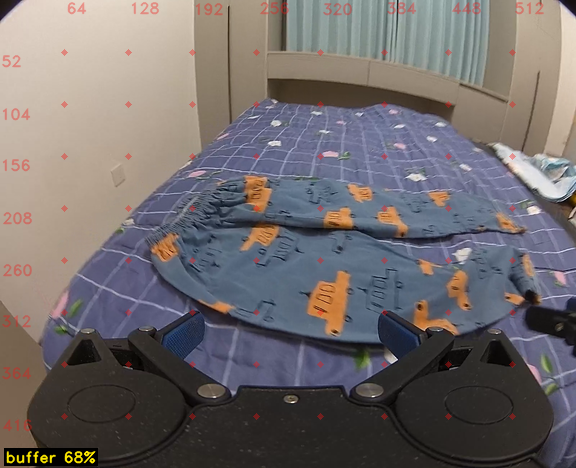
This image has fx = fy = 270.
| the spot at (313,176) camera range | 55.7 cm |
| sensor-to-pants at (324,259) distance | 34.7 cm |
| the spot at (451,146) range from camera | 81.8 cm |
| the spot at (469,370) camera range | 6.1 cm |
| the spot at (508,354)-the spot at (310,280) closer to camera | the spot at (508,354) |
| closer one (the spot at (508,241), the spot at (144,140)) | the spot at (508,241) |
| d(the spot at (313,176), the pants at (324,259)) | 26.9 cm |
